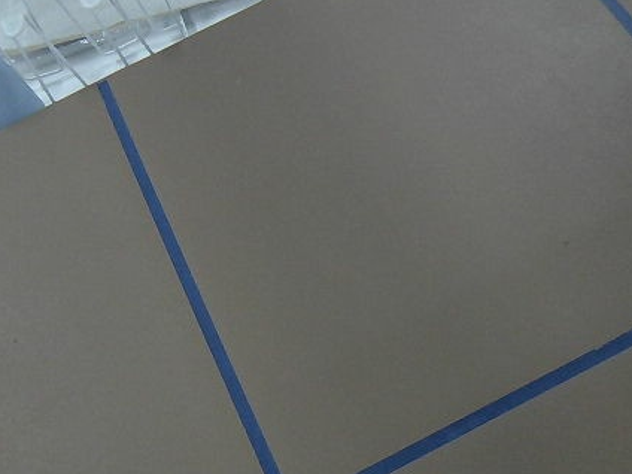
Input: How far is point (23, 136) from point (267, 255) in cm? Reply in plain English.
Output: Point (23, 136) and point (267, 255) sit about 24.9 cm from each other.
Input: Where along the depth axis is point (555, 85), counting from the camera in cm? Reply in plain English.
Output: The distance between the lens and point (555, 85) is 54.8 cm.
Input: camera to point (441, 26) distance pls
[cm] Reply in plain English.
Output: The estimated depth of point (441, 26) from the camera is 58.7 cm.
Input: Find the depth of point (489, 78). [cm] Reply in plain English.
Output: By my estimate, point (489, 78) is 56.0 cm from the camera.
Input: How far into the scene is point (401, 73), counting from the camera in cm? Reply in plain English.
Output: Point (401, 73) sits 57.5 cm from the camera.
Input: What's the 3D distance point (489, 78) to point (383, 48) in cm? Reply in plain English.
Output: The vector from point (489, 78) to point (383, 48) has a length of 9.1 cm.
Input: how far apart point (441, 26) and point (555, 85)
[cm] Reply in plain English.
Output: The real-world distance between point (441, 26) and point (555, 85) is approximately 10.7 cm.
